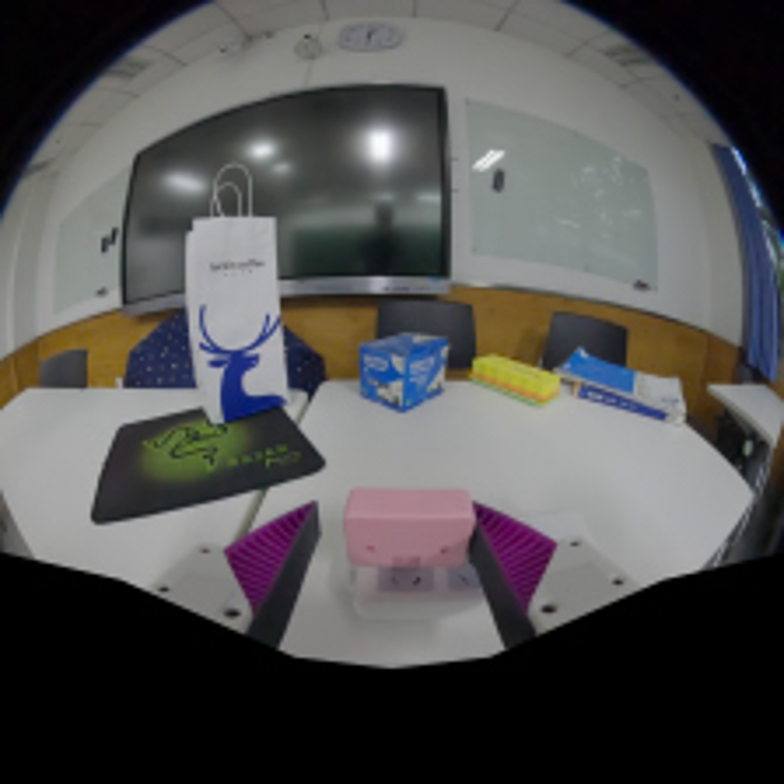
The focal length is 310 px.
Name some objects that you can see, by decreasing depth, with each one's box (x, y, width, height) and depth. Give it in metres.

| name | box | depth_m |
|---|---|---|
| black chair | [542, 312, 84, 59] | 1.249 |
| black chair | [374, 301, 102, 67] | 1.238 |
| whiteboard | [466, 102, 192, 188] | 1.227 |
| blue and white package | [556, 346, 130, 78] | 0.514 |
| blue box | [574, 382, 94, 38] | 0.496 |
| yellow sponge pack | [469, 354, 91, 52] | 0.478 |
| blue box | [360, 332, 88, 81] | 0.421 |
| white paper bag | [186, 164, 101, 260] | 0.353 |
| black mouse pad | [91, 410, 235, 115] | 0.284 |

